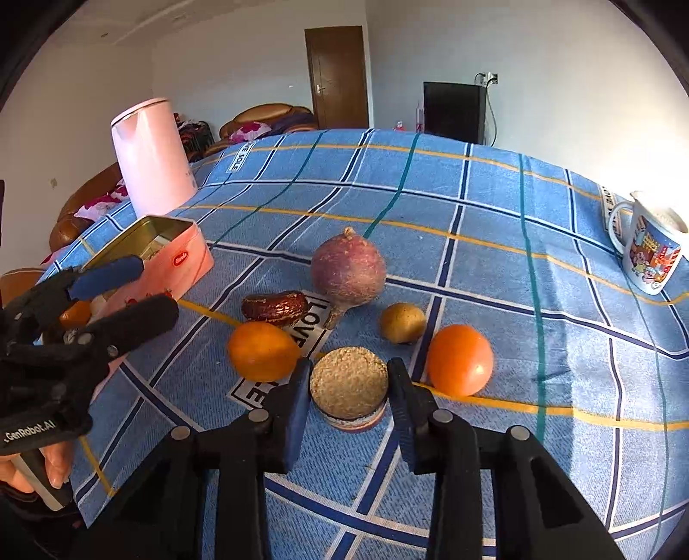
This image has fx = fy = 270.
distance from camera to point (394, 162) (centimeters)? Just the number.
32.0

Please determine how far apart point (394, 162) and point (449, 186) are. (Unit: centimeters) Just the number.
8.3

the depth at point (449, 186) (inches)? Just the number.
11.4

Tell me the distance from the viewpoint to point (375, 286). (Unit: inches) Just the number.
6.2

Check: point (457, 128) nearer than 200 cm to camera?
yes

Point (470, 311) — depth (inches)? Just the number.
6.6

